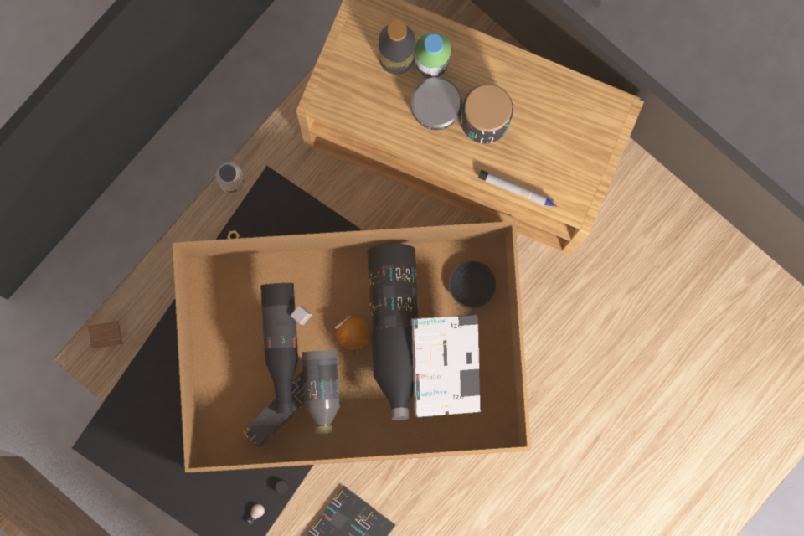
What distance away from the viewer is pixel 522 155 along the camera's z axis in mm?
3686

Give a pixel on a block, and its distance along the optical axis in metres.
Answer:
[301,315], 3.909 metres

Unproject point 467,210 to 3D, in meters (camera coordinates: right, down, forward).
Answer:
(0.121, -0.106, 4.062)

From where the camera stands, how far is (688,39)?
15.775 feet

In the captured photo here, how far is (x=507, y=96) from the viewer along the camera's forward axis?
3565mm

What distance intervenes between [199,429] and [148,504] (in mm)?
725

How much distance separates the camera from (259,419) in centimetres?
395.0

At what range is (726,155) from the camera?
3657 mm

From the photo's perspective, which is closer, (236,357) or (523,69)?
(523,69)

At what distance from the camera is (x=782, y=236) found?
385.4 centimetres

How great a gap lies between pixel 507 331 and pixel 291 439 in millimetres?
445

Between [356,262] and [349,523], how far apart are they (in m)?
0.479

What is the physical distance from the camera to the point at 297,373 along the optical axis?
404.5 centimetres

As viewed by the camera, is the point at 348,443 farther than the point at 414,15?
Yes

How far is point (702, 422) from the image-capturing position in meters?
4.047

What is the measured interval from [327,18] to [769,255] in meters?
1.232

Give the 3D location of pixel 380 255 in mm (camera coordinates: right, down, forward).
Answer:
(-38, -23, 3950)

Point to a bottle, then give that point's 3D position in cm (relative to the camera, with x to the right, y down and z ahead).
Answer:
[280, 340], at (-21.6, 12.9, 391.6)
